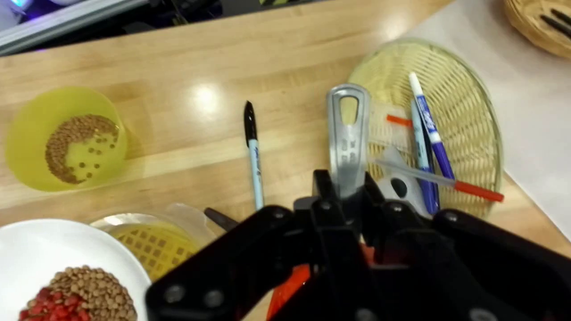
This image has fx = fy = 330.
Which is at less depth: the grey metal handle or the yellow-green bowl? Answer: grey metal handle
Give me a length estimate for the grey metal handle. Report lengths in centimeters. Number only. Answer: 5.2
How much is the width of the grey metal handle, in centimeters? Number only. Answer: 1.8
What distance separates the marker @ column 254, row 156 from the yellow-green bowl @ column 100, row 153, in centimeters? Number only. Answer: 17.8
What's the camera depth reading for the marker, in centimeters? Number only. Answer: 37.5
